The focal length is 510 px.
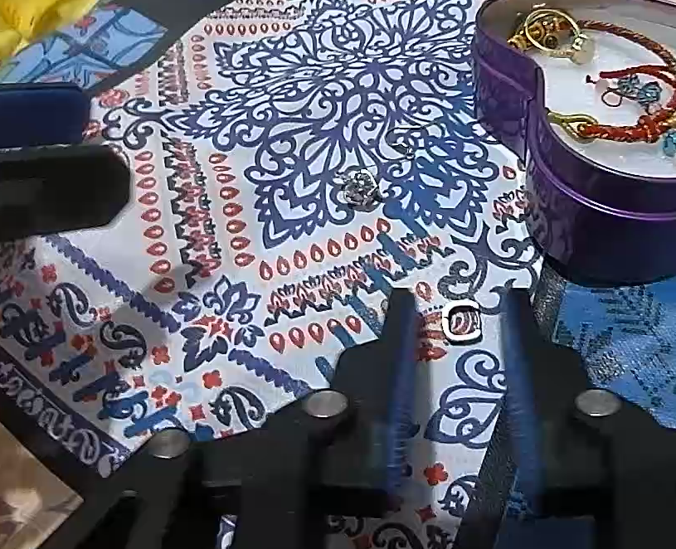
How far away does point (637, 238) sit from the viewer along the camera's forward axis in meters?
0.100

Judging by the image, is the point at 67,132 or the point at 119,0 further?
the point at 119,0

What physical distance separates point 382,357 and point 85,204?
0.222ft

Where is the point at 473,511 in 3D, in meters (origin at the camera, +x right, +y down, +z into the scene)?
(0.025, 0.050, 0.097)

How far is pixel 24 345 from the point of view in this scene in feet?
0.409

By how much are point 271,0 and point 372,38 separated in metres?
0.067

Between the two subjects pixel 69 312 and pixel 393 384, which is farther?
pixel 69 312

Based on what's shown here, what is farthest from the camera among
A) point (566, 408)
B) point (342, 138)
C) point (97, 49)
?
point (97, 49)

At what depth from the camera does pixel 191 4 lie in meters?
0.205

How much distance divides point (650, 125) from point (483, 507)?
0.338 feet

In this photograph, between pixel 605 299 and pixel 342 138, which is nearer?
pixel 605 299

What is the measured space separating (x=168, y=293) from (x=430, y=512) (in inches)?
3.37

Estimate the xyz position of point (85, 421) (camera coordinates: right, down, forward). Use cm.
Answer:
(-6.5, 3.9, 11.5)

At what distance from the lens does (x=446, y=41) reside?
0.184 m

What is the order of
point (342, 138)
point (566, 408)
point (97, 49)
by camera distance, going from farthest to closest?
point (97, 49)
point (342, 138)
point (566, 408)

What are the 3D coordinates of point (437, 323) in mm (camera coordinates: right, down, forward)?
(24, 12, 125)

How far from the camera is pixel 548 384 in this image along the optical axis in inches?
3.30

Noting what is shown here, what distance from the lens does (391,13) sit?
7.54 inches

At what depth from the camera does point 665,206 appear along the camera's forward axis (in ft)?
0.301

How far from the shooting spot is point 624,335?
0.356ft

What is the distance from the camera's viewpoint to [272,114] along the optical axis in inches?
6.61

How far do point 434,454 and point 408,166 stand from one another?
0.288 ft

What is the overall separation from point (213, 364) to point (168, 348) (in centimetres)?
1.3
